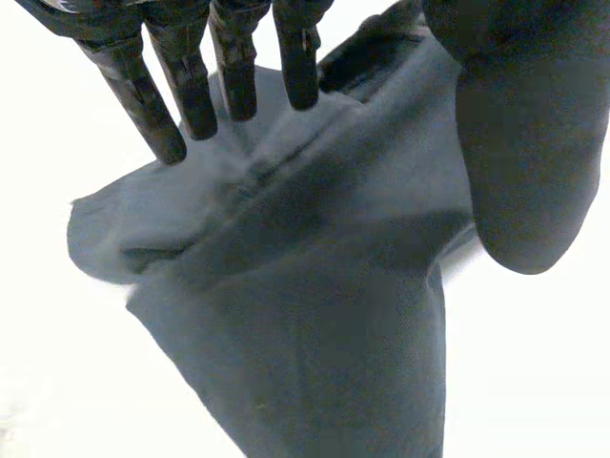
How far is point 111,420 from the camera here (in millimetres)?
231

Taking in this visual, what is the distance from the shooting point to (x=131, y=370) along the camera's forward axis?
252 mm

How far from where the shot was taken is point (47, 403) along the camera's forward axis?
25.5 cm

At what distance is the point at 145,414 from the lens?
225 millimetres

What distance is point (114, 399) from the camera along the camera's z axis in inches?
9.49

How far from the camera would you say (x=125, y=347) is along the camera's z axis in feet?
0.872

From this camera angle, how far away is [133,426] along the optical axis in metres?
0.222

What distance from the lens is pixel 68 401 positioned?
252mm
